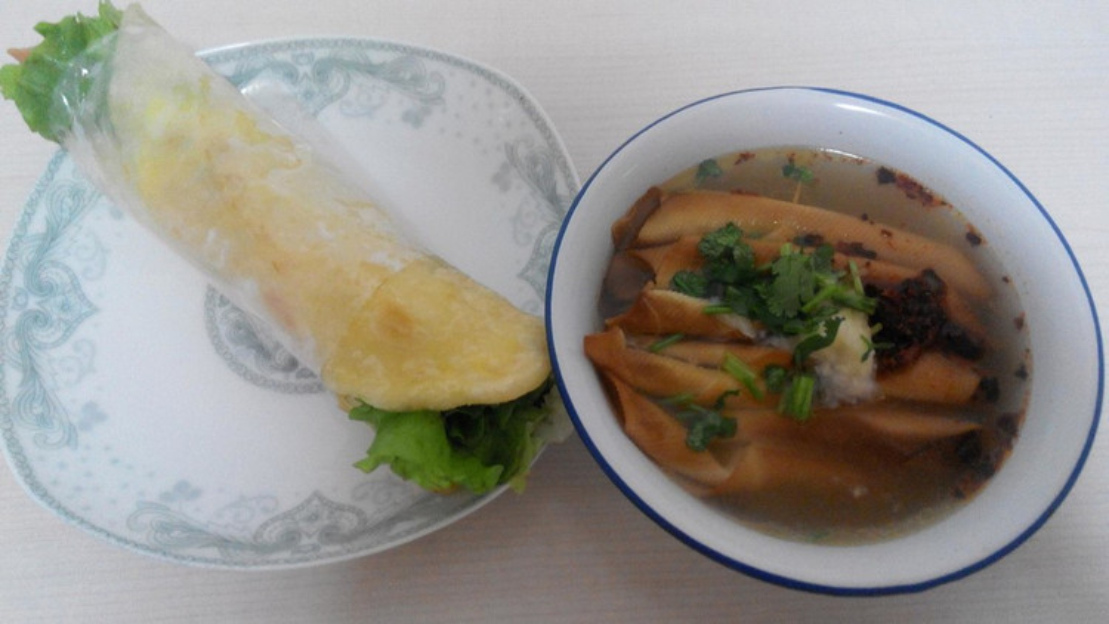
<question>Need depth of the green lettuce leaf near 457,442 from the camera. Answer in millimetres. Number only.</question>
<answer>263</answer>
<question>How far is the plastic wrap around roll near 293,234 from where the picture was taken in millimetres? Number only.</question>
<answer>275</answer>
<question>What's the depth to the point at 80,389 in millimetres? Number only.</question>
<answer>300</answer>
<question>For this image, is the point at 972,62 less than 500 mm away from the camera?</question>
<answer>Yes.</answer>
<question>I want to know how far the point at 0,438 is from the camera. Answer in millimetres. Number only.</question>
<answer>279</answer>
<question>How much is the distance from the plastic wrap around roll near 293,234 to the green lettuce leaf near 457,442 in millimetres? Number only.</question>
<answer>91</answer>
